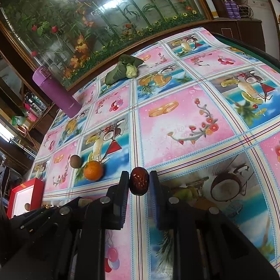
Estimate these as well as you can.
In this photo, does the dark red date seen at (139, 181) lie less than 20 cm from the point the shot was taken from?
yep

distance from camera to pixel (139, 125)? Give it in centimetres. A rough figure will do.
Somewhere near 22 cm.

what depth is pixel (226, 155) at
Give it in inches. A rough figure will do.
Approximately 5 in.

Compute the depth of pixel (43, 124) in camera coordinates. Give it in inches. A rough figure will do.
Close to 53 in.

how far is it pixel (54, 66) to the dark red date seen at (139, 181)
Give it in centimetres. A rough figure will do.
They're about 159 cm apart.

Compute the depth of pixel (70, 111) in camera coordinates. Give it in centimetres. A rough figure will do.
Estimated at 42 cm.

